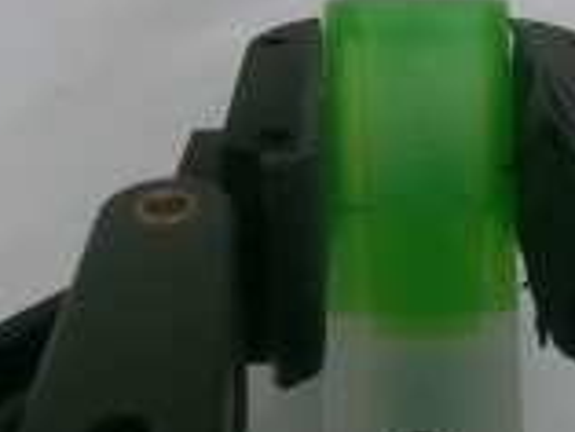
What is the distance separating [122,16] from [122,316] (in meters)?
0.089

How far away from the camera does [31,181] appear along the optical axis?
5.32 inches

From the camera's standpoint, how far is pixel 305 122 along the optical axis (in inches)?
3.32

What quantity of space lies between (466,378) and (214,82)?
72 mm

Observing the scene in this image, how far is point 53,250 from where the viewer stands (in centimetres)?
13.2

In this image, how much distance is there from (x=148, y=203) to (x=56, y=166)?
6.1cm

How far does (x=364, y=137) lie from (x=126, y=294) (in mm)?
39

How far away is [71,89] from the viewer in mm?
139

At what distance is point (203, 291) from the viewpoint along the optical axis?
0.223 feet

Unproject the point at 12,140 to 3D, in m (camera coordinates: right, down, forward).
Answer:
(-0.045, -0.013, 0.137)

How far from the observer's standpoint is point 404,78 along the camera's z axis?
0.313 feet

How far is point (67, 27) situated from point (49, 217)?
0.034 metres

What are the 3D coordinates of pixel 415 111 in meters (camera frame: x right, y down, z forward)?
(0.016, -0.013, 0.095)

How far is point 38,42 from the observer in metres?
0.141

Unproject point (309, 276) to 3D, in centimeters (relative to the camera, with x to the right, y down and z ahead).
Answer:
(0.2, 0.6, 8.4)

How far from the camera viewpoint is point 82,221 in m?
0.133

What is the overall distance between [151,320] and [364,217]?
1.43 inches

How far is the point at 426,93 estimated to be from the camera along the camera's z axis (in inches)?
3.74

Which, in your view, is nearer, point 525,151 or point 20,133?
point 525,151

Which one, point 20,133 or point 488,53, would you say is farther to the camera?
point 20,133
